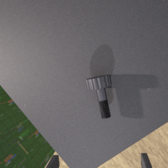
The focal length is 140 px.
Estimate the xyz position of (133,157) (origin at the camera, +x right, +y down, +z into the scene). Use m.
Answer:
(0.454, 0.671, 1.267)

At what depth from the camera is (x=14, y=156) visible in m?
0.592

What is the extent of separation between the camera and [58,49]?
0.314 meters

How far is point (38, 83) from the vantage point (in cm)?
33.5

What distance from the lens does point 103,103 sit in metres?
0.279

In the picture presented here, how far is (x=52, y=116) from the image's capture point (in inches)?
13.39

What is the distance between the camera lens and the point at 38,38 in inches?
12.58

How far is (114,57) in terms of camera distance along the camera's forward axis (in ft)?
0.958

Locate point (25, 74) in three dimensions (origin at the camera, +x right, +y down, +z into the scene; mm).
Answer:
(-123, -21, 338)

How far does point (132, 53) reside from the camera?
0.283 meters

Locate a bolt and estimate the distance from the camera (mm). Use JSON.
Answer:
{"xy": [100, 92], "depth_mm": 275}

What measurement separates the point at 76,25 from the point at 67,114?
19.0 centimetres
